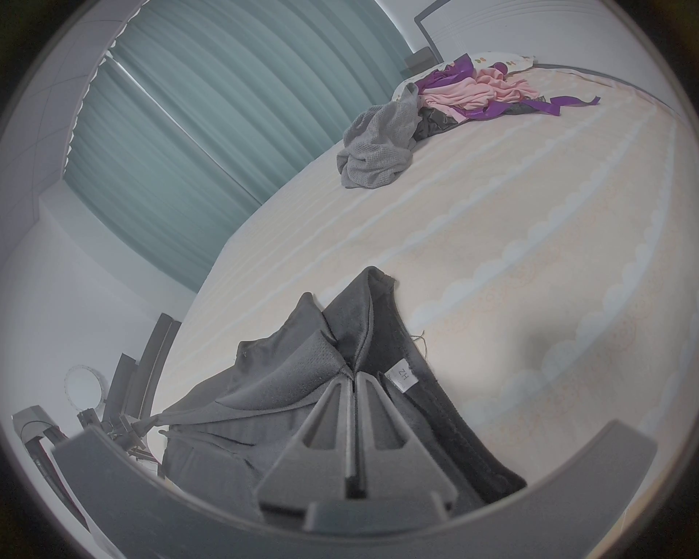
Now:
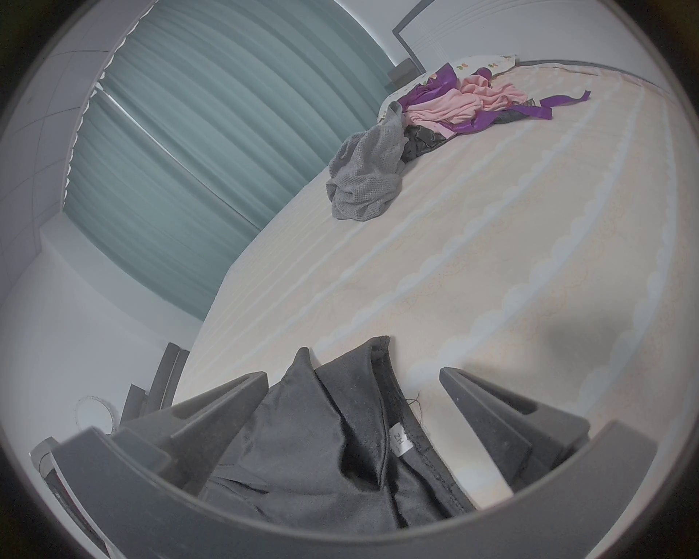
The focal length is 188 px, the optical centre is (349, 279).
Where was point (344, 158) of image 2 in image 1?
[360, 128]
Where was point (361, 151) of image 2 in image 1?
[377, 122]
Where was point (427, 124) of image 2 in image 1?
[441, 107]
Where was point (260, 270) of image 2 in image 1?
[262, 238]
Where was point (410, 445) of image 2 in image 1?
[414, 381]
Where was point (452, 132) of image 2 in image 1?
[464, 117]
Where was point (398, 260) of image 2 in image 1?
[406, 219]
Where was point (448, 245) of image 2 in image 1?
[454, 207]
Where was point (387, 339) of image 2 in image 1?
[392, 280]
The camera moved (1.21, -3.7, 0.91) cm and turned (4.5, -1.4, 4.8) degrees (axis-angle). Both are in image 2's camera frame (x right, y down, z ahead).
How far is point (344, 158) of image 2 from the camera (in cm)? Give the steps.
Same point in image 1: (360, 128)
Lens distortion: too large to triangulate
Depth by eye ≈ 27.9 cm
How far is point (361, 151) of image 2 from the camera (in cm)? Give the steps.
Same point in image 1: (377, 122)
Lens distortion: too large to triangulate
Depth by eye ≈ 25.1 cm
